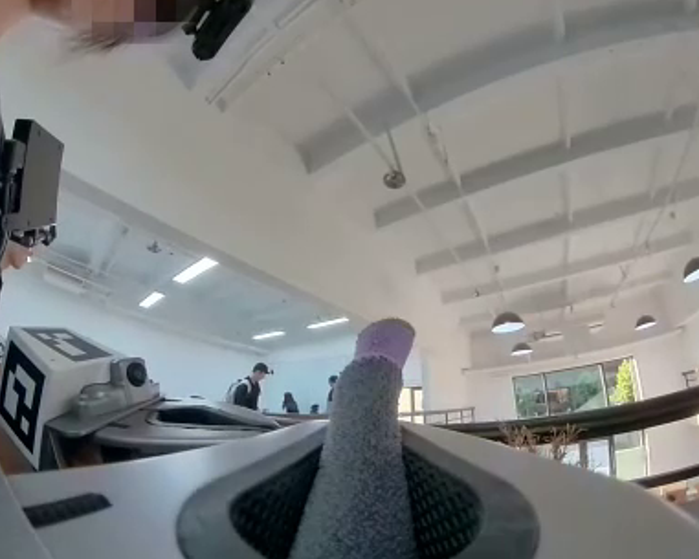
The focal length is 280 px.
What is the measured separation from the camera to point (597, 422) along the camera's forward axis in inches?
22.02

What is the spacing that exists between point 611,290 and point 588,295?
61.6 cm

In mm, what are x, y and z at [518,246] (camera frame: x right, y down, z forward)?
(2891, -587, 4295)

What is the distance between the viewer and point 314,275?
2961mm

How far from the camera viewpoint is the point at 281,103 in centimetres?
244.0

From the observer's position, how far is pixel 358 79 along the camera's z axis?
2255 mm

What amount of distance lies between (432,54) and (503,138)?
1405mm

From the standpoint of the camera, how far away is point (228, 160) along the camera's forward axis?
2.29m

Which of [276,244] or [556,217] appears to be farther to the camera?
[556,217]

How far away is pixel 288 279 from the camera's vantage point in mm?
2645

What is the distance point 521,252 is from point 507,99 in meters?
3.15

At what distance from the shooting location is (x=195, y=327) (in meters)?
6.17

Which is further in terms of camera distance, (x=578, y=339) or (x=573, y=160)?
(x=578, y=339)

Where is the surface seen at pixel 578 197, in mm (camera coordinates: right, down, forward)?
(3499, -1304, 3425)

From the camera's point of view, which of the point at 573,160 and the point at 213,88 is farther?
the point at 573,160

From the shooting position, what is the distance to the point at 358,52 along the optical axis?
199.8 cm

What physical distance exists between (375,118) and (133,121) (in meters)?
2.15

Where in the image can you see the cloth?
(362,433)
